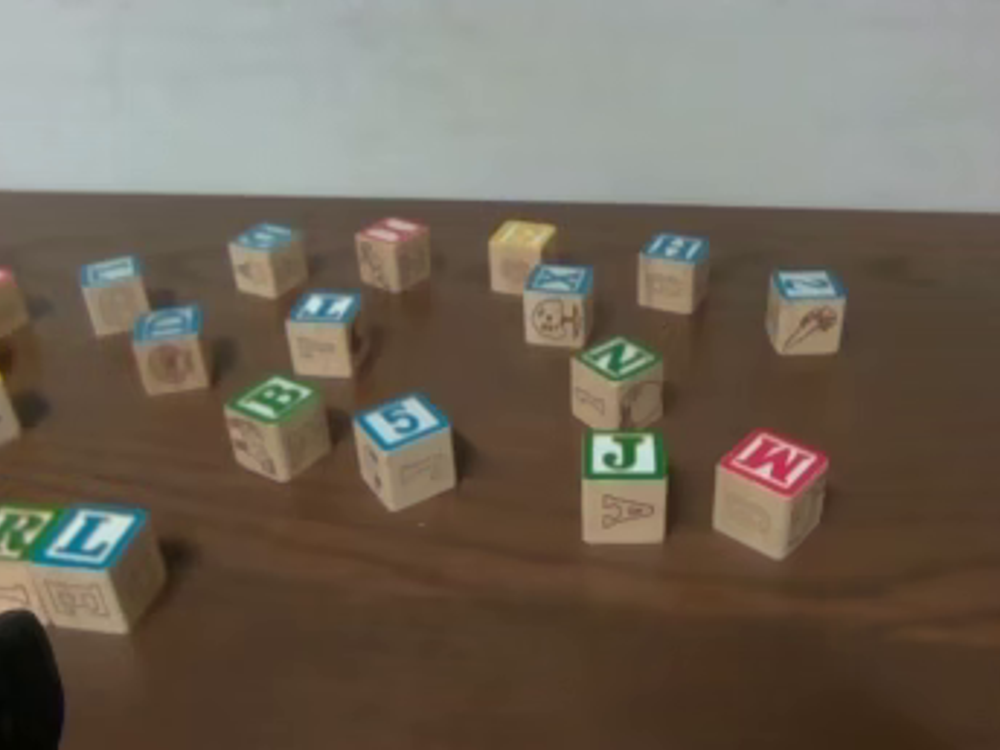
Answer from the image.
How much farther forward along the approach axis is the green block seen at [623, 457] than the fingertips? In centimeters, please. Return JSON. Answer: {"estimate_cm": 22.4}
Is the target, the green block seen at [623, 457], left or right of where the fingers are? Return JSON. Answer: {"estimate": "right"}
